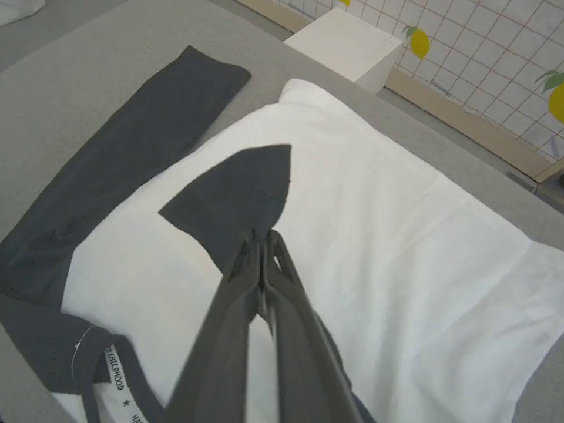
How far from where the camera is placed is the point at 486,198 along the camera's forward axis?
0.312 m

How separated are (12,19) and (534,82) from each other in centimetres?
171.6

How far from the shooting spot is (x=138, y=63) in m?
0.358

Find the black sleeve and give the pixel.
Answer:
(238, 193)

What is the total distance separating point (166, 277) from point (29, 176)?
0.659 feet

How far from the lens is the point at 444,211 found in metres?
0.287

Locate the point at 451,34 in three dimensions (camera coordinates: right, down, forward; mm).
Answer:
(385, -403, 683)

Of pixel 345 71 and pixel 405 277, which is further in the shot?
pixel 345 71

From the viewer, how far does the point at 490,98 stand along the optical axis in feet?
2.358

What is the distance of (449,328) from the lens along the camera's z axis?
0.235m

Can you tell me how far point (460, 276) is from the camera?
0.257 m

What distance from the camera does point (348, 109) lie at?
334mm

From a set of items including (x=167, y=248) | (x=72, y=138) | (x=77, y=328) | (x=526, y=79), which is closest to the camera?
(x=77, y=328)

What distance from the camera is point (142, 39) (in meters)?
0.383

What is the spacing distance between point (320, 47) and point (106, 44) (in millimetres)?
531

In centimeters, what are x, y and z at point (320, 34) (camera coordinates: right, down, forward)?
(10.1, -46.4, 76.2)

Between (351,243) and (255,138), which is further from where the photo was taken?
(255,138)

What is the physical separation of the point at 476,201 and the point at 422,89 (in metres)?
0.637
